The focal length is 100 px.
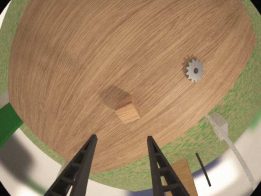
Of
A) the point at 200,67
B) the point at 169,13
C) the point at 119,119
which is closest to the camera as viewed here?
the point at 169,13

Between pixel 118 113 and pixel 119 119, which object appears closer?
pixel 118 113

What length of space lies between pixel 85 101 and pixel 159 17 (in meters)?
0.243

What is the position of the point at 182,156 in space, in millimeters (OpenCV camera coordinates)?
(1216, 1370, 1747)

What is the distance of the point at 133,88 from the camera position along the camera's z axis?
199 millimetres

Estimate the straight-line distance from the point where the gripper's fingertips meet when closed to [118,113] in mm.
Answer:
73

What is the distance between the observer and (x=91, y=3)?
11.7 centimetres

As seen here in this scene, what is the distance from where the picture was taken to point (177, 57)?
167mm

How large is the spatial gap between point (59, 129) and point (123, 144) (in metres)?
0.237

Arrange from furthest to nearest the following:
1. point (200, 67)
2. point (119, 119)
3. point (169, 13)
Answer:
point (119, 119) → point (200, 67) → point (169, 13)

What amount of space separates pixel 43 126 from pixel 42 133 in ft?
0.290

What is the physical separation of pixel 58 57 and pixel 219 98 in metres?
0.453

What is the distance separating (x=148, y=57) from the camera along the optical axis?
17.1 cm

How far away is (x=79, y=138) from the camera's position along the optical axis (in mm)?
277

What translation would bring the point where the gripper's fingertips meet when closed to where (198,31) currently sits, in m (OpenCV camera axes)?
(0.159, -0.195, 0.024)

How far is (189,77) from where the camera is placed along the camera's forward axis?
174mm

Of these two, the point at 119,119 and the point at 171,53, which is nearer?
the point at 171,53

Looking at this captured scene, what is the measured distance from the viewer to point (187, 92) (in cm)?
19.9

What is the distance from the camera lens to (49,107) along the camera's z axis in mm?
228

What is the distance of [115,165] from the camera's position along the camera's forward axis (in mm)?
348

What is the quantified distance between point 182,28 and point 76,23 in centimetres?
22.0

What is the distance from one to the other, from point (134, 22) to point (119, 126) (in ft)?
0.798

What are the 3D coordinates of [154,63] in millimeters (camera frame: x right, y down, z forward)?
(47, -66, 175)

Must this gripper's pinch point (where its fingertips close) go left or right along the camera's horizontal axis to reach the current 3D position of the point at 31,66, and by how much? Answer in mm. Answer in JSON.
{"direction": "left", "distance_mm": 293}

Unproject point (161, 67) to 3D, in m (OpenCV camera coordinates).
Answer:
(0.061, -0.060, 0.178)
